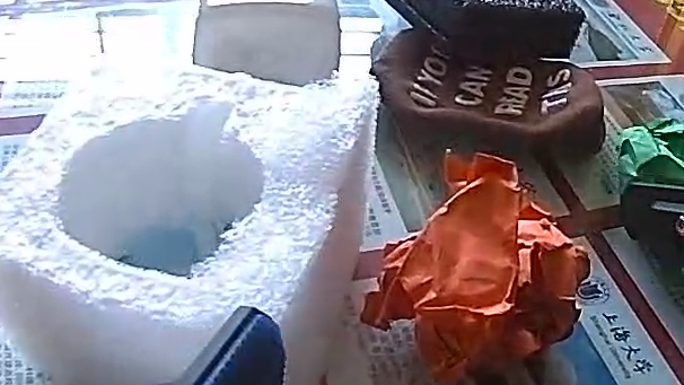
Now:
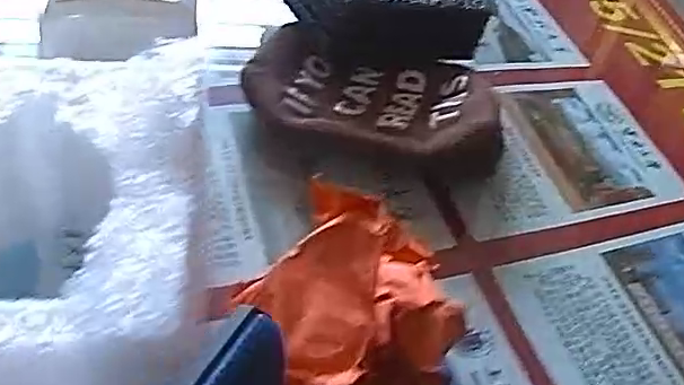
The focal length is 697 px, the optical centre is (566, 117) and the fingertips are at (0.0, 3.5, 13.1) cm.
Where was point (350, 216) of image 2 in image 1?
[489, 177]
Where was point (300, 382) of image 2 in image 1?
[463, 312]
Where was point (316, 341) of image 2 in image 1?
[470, 281]
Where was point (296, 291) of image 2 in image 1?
[450, 241]
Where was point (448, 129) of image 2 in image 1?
[558, 113]
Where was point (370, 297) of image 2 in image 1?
[512, 244]
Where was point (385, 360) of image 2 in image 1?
[527, 296]
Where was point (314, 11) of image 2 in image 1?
[429, 18]
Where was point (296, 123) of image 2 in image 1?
[423, 112]
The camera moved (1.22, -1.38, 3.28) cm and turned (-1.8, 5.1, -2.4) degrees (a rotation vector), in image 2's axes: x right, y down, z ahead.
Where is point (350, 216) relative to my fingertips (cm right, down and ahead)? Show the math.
Match in image 1: (489, 177)
Lens distortion: too large to triangulate
Depth by eye ~ 15.1 cm
Right of the camera ~ -4.9 cm
Down from the camera ~ 2.2 cm
Offset = (right, down, depth) - fingertips = (-4.9, 2.2, 15.1) - (0.0, 3.5, 13.1) = (-4.9, -1.3, 2.0) cm
Between the fingers? no
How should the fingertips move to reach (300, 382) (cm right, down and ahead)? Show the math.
Match in image 1: (463, 312)
Lens distortion: too large to triangulate
Depth by eye ~ 12.4 cm
Right of the camera ~ -5.3 cm
Down from the camera ~ 5.3 cm
Offset = (right, down, depth) - fingertips = (-5.3, 5.3, 12.4) - (0.0, 3.5, 13.1) = (-5.3, 1.8, -0.7) cm
Between the fingers? no
